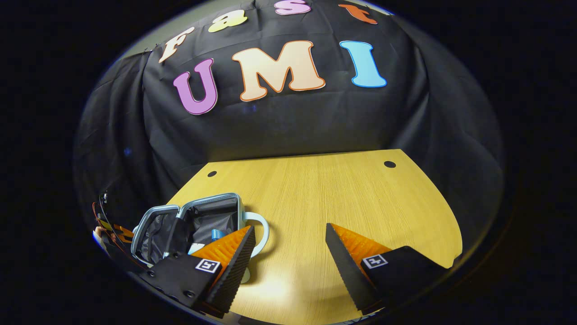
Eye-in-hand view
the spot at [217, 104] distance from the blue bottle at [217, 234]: 620 millimetres
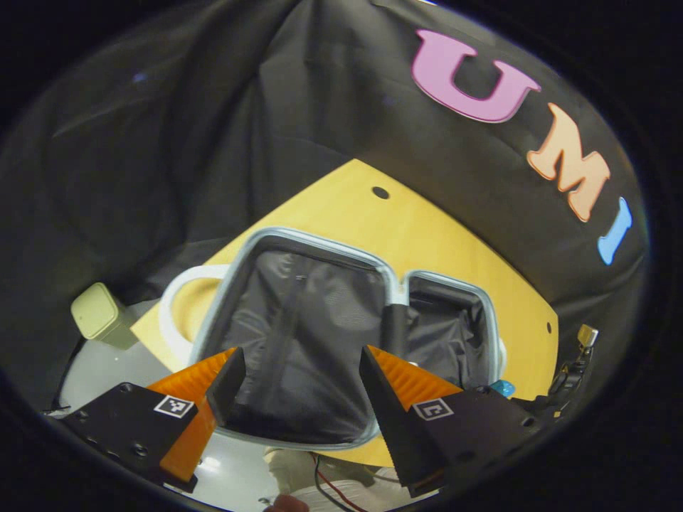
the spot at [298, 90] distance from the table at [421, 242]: 604 millimetres
